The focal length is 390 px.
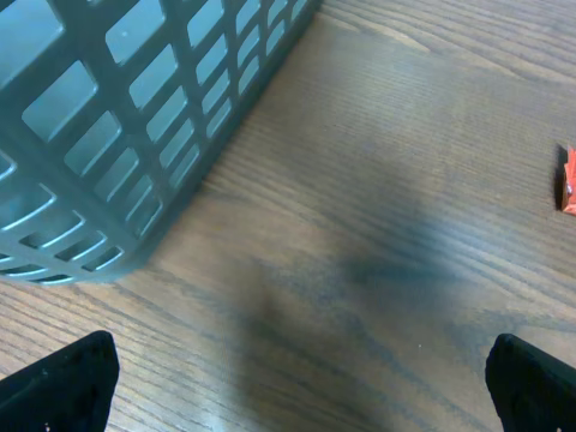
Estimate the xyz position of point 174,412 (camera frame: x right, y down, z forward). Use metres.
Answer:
(-0.059, 0.102, 0.203)

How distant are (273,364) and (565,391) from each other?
0.164 metres

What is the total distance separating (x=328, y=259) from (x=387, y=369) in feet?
0.227

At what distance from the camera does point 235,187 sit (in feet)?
0.839

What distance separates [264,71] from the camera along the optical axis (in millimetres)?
258

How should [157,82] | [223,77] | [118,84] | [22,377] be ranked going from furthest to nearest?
[223,77] > [157,82] > [118,84] > [22,377]

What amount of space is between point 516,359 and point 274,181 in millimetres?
193

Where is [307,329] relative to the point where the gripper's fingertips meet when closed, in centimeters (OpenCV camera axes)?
(0.9, 3.0, 12.4)

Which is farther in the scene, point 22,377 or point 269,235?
point 269,235

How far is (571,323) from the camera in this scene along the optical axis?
0.220m

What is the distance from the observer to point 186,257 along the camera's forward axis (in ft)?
0.776

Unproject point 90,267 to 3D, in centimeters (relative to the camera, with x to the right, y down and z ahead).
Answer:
(-9.7, 2.5, 19.4)

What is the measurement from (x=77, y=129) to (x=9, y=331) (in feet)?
0.528

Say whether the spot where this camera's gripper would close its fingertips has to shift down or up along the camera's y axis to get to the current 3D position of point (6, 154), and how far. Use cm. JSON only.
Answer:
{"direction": "up", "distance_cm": 5.0}

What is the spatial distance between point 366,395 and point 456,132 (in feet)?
0.613

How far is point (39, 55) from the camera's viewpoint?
0.099 m

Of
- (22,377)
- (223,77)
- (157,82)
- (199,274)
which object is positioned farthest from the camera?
(199,274)

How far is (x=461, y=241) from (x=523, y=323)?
58mm

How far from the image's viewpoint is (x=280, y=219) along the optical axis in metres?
0.247

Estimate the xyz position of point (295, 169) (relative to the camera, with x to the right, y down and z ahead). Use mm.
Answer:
(5, -31, 261)

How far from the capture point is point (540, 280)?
0.756 feet

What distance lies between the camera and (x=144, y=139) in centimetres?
15.8

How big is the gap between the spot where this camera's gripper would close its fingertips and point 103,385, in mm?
49

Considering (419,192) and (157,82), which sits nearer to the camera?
(157,82)

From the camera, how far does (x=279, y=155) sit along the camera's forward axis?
0.872ft

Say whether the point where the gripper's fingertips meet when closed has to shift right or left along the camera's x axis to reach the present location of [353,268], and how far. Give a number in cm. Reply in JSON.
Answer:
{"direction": "right", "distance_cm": 3.7}

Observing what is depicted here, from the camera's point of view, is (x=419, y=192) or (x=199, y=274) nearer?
(x=199, y=274)
